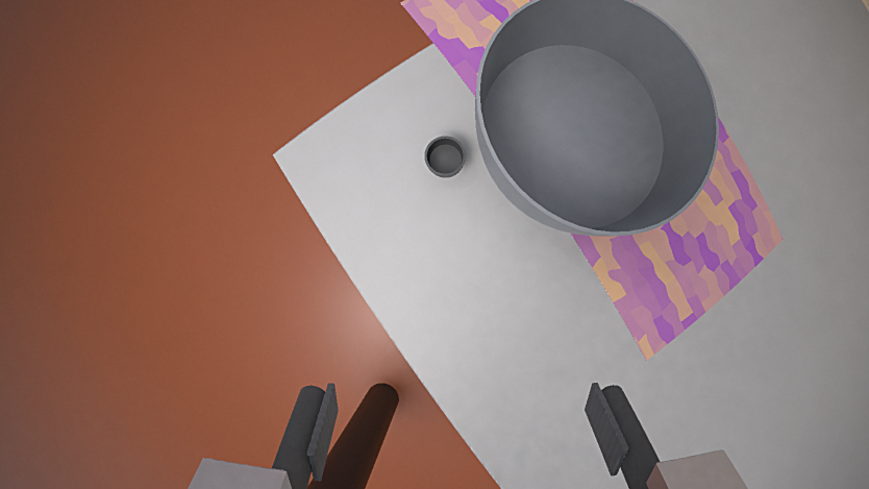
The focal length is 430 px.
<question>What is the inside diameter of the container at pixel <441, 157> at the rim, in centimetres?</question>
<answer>3.1</answer>
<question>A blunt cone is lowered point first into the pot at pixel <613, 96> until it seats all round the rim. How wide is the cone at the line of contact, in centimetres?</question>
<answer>18.9</answer>
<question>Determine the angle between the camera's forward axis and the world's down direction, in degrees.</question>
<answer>3</answer>
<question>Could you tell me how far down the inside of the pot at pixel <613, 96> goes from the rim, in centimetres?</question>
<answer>8.8</answer>
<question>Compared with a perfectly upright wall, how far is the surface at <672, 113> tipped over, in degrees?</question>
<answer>6</answer>
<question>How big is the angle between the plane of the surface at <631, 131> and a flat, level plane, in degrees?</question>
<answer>0</answer>
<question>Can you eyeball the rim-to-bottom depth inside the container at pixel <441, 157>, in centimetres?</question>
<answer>1.7</answer>
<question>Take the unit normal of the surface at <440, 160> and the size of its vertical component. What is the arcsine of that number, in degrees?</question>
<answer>90</answer>
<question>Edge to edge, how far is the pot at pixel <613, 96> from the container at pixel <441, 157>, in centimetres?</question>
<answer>1.3</answer>
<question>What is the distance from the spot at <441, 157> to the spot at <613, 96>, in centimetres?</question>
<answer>17.6</answer>
